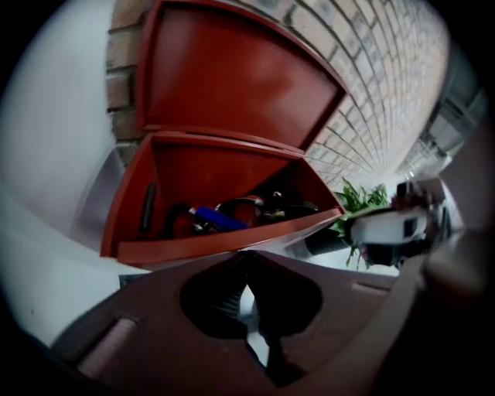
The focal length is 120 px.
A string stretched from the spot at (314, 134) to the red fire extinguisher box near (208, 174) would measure 27 centimeters.
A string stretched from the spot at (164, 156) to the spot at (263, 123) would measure 20 centimeters.
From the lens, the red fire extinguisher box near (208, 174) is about 25 centimeters away.
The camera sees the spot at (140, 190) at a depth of 13 centimeters.
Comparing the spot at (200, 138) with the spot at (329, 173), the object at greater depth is the spot at (329, 173).
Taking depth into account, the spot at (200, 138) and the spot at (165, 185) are 14 centimeters apart.
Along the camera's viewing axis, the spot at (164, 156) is 18 centimeters out.
